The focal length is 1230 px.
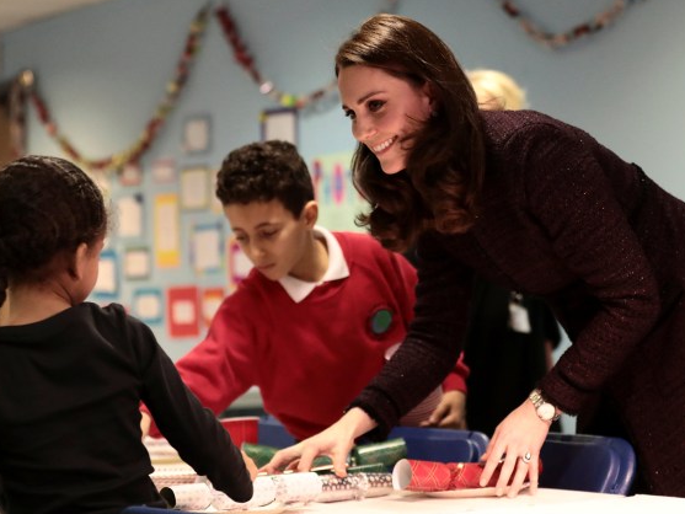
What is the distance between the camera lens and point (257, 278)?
2.61m

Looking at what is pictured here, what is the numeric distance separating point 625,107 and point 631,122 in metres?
0.06

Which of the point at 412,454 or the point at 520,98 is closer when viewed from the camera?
the point at 412,454

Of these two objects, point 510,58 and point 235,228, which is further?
point 510,58

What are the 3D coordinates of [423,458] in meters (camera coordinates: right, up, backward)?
(0.16, -0.39, -2.37)

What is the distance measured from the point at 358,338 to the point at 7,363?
1.17m

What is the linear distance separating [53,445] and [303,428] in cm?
117

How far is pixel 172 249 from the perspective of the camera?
6.81 m

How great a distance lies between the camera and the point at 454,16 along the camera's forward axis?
202 inches

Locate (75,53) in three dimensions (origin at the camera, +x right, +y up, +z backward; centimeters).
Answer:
(-160, 122, -741)

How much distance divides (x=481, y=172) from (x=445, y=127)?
90mm

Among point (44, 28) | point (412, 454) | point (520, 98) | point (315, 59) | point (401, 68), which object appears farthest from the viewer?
point (44, 28)

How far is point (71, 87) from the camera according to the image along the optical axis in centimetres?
748

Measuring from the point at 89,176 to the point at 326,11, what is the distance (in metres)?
4.28

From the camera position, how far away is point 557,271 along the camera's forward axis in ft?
6.39

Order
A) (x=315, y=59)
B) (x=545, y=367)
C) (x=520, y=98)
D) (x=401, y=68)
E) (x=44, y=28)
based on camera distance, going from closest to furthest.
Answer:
(x=401, y=68)
(x=520, y=98)
(x=545, y=367)
(x=315, y=59)
(x=44, y=28)

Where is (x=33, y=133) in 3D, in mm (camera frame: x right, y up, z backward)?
(-1962, 785, -7844)

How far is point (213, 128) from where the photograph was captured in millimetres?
6496

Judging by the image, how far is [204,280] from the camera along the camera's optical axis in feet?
21.6

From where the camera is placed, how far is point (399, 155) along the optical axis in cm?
190

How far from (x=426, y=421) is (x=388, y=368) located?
55 centimetres

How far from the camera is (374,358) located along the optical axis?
2.60 meters

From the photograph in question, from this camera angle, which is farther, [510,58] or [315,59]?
[315,59]
